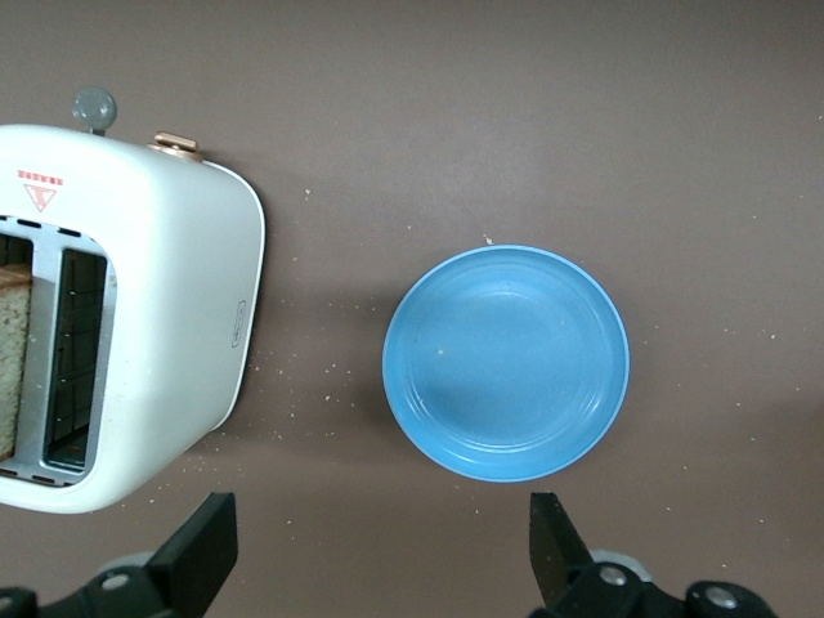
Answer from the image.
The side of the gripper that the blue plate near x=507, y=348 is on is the right.
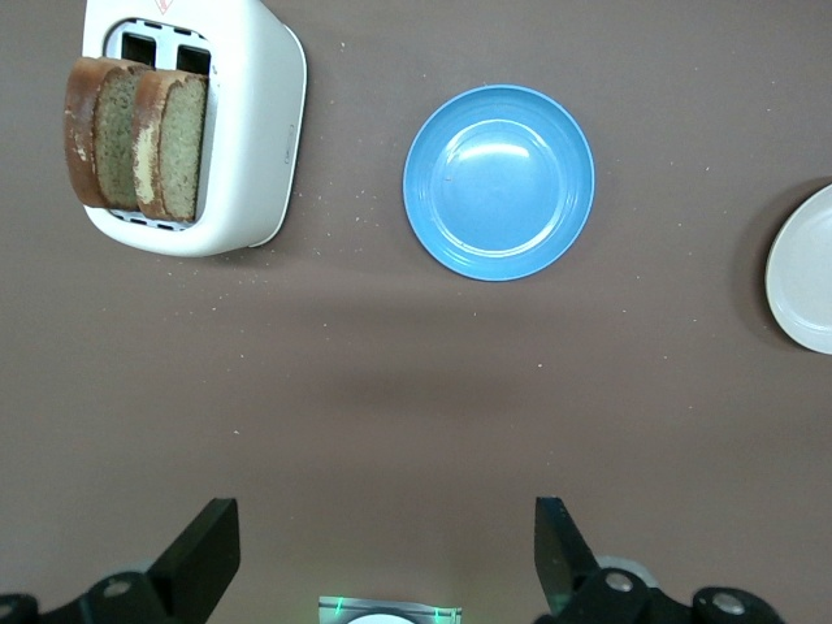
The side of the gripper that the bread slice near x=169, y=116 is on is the left.
